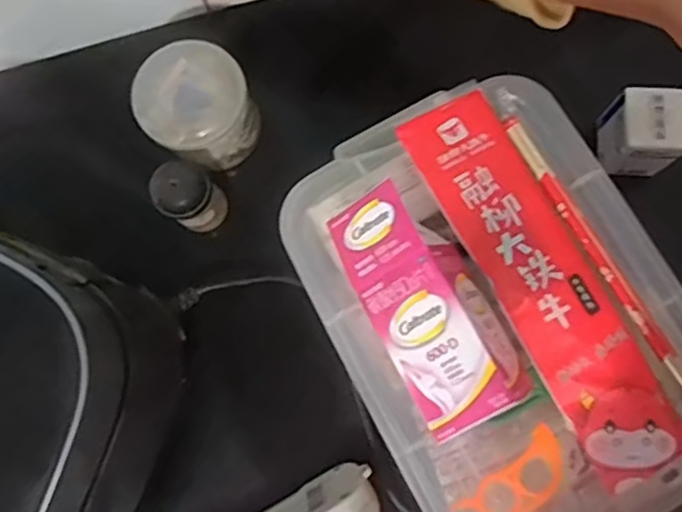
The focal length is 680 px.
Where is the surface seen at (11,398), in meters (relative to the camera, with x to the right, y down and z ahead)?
(-0.179, 0.077, 0.390)

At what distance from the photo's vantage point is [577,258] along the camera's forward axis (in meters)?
0.389

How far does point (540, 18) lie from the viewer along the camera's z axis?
41.5 centimetres

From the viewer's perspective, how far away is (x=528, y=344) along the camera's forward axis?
387 mm

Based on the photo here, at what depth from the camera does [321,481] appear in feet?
1.845

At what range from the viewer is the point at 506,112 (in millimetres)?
413

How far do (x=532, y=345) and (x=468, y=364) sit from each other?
2.23 inches

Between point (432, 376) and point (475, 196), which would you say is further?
point (475, 196)

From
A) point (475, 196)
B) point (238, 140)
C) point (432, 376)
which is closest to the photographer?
point (432, 376)

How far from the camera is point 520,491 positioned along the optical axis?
1.266 ft

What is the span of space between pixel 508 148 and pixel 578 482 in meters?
0.195

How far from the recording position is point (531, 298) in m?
0.384

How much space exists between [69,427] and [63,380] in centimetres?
2.6

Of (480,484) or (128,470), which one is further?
(128,470)

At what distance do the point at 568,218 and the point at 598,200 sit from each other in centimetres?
2.6

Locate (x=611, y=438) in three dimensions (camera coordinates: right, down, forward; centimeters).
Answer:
(14.6, 9.8, 36.8)

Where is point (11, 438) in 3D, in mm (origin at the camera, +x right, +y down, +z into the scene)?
(-178, 98, 388)

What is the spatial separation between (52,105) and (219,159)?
1.153ft

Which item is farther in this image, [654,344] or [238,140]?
[238,140]

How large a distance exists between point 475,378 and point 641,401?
0.099m

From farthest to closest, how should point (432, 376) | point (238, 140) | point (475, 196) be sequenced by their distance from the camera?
point (238, 140) → point (475, 196) → point (432, 376)

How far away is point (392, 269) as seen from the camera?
0.367 m

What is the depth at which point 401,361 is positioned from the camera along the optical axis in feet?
1.195
